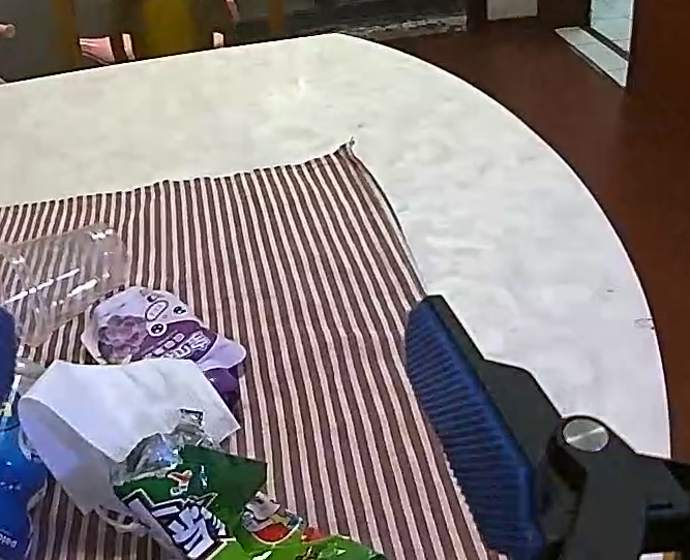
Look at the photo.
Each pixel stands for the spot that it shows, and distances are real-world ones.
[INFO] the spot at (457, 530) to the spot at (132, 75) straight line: 69 cm
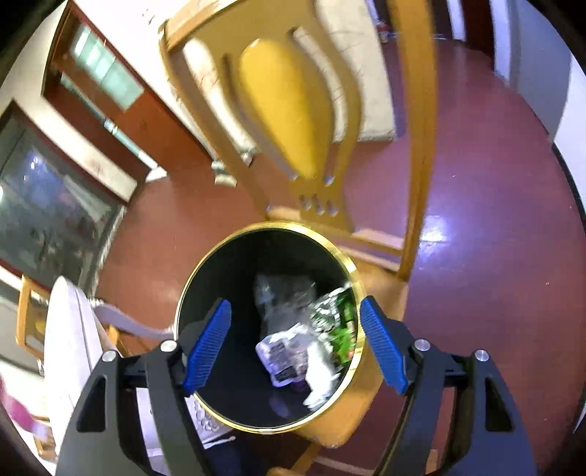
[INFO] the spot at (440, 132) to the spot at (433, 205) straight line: 54 cm
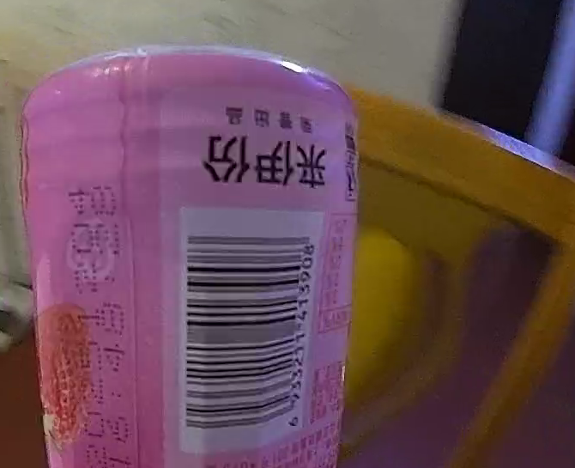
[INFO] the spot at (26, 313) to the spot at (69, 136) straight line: 158 cm
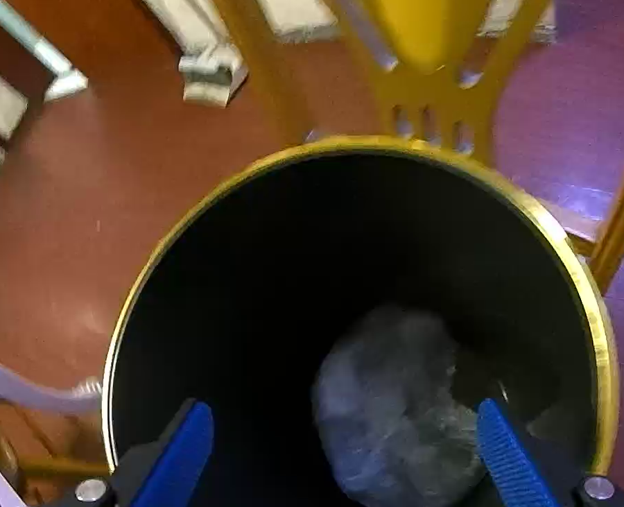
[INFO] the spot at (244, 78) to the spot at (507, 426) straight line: 147 cm
